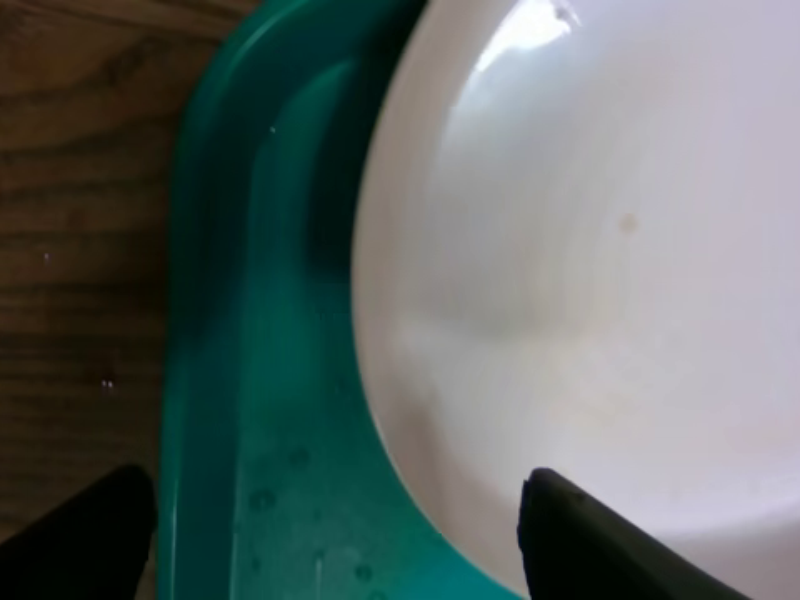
The turquoise plastic tray located at (292, 522) doesn't move. Which way, right or left, does the white plate located at (610, 244) need to travel in the image to reach it?
left
Vertical direction only, in the image: which way is the turquoise plastic tray located at (292, 522) from the white plate located at (610, 244), up or down?
down
